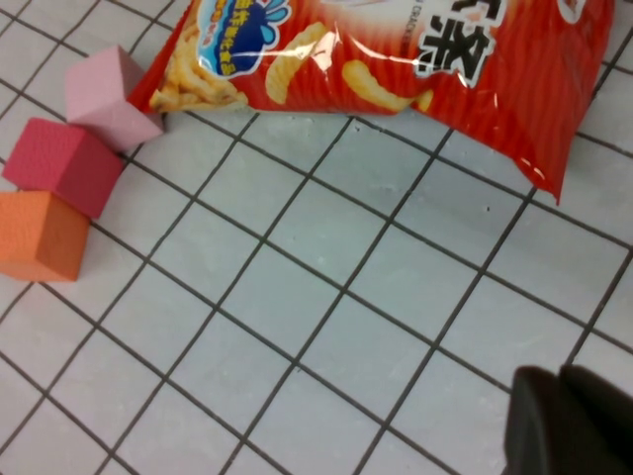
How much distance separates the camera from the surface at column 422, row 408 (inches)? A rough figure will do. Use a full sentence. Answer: The surface at column 422, row 408 has a depth from the camera of 10 inches.
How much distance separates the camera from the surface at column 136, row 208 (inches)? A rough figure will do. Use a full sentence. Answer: The surface at column 136, row 208 has a depth from the camera of 12 inches.
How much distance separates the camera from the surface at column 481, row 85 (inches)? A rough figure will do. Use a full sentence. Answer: The surface at column 481, row 85 has a depth from the camera of 9 inches.
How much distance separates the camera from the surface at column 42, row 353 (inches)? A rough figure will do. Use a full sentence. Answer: The surface at column 42, row 353 has a depth from the camera of 12 inches.
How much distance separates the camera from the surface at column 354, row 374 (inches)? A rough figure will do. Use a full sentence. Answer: The surface at column 354, row 374 has a depth from the camera of 10 inches.
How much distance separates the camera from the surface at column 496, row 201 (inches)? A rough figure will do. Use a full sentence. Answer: The surface at column 496, row 201 has a depth from the camera of 11 inches.
